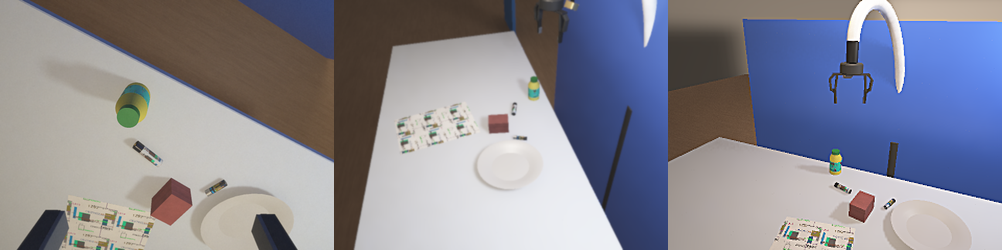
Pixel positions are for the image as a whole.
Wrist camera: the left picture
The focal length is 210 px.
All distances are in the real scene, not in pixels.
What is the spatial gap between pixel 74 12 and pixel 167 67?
1.493 ft

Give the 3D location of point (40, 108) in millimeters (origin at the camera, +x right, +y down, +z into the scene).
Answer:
(-230, -30, 382)

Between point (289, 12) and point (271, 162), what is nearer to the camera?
point (271, 162)

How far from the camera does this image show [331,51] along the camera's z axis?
2.694 feet

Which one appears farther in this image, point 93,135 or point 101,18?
point 101,18

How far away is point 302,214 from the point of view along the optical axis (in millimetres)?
503

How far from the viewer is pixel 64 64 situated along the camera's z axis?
0.347 m

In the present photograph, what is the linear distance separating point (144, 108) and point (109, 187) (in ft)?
0.812

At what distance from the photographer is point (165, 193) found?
431 millimetres

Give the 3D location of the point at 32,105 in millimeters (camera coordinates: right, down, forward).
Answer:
(-243, -35, 380)

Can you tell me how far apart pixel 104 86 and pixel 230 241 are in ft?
1.587

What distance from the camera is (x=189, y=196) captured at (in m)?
0.441

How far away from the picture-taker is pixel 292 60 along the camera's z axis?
0.977m

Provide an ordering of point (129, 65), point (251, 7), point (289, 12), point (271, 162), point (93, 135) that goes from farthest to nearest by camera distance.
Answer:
point (251, 7) → point (289, 12) → point (271, 162) → point (93, 135) → point (129, 65)

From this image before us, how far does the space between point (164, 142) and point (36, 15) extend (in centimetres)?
29.5

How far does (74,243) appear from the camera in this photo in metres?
0.551

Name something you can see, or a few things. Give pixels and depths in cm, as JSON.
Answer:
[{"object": "bottle", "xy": [132, 104], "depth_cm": 29.1}, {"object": "block", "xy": [171, 202], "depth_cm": 41.9}, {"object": "plate", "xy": [239, 220], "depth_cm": 50.6}, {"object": "battery", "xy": [147, 153], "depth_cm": 40.5}]

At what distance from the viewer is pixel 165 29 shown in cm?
92.0
